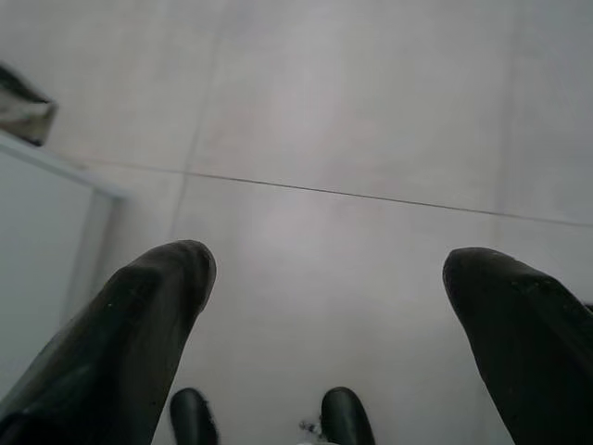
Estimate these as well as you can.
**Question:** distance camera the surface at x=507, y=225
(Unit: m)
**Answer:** It's about 0.612 meters away.

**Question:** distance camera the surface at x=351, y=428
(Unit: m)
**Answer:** It's about 0.559 meters away.

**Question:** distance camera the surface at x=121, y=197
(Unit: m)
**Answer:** It's about 0.723 meters away.

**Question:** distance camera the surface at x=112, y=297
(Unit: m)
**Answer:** It's about 0.065 meters away.

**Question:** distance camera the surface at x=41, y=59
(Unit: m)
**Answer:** It's about 0.814 meters away.

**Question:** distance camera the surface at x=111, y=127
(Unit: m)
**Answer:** It's about 0.766 meters away.

